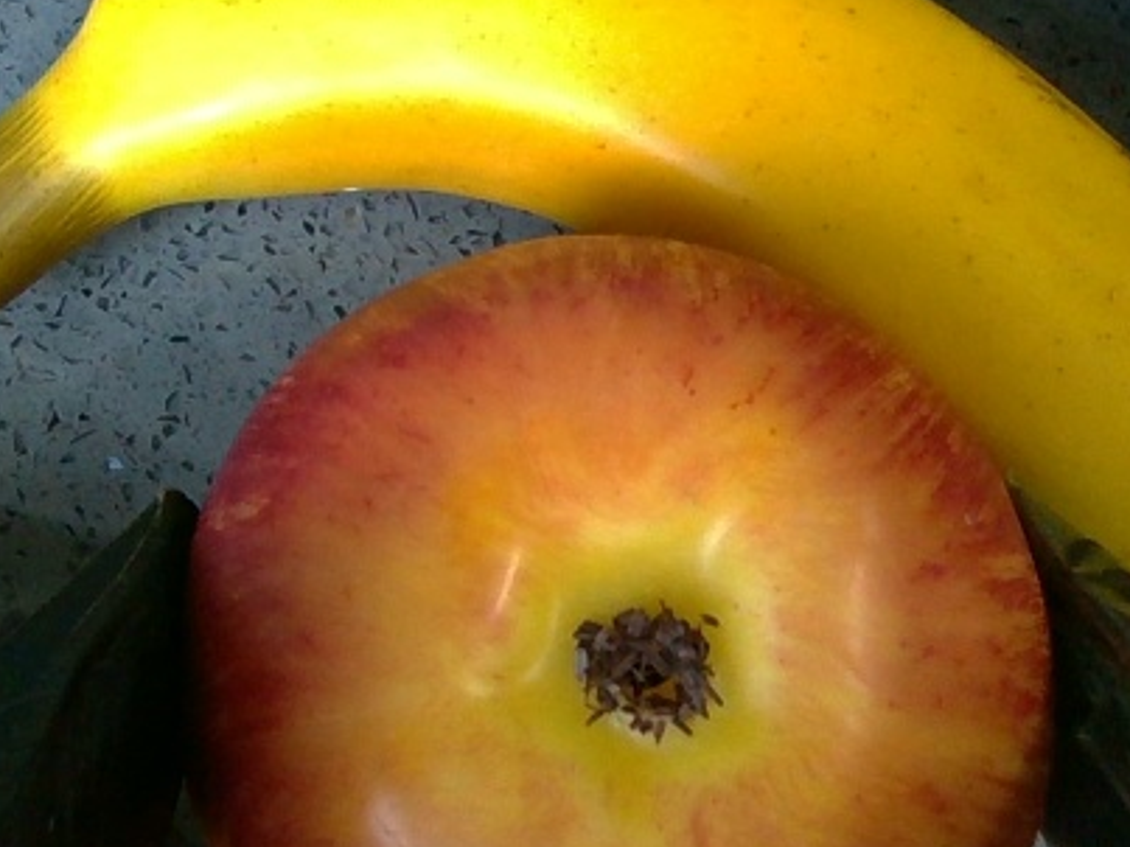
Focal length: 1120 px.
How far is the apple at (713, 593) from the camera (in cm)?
7.9
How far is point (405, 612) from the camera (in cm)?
7.2
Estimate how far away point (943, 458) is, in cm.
7.8
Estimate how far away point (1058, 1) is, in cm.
16.0
